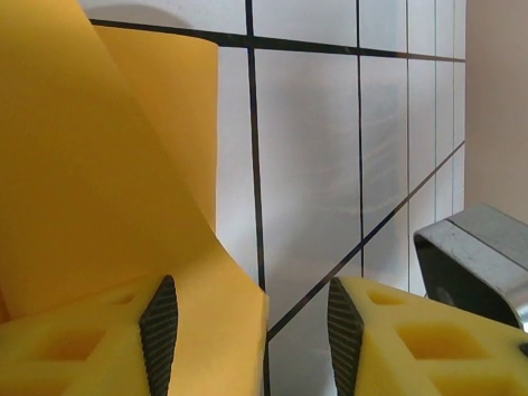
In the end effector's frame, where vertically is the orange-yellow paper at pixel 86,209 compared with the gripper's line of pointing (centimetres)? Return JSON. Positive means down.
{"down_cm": -2.1}
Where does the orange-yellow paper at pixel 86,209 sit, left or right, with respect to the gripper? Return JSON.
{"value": "left"}
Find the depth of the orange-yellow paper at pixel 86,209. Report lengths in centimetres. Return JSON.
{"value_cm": 8.6}
